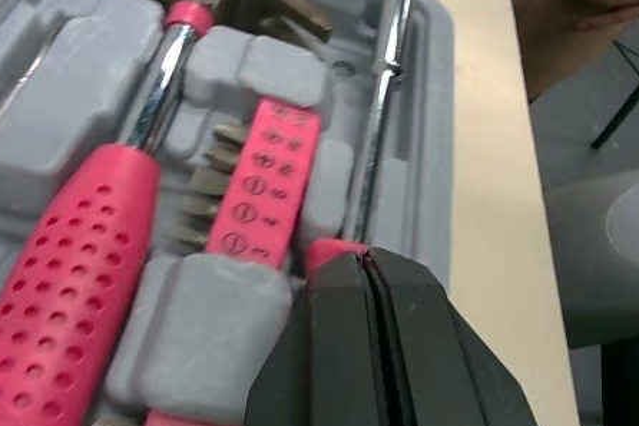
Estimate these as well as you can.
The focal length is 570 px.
breadth of the pink bit holder near 257,188:
0.016 metres
nearer to lens (the pink-handled hammer near 35,333 / the pink bit holder near 257,188):
the pink-handled hammer
the screwdriver near 381,102 camera depth:
0.148 metres
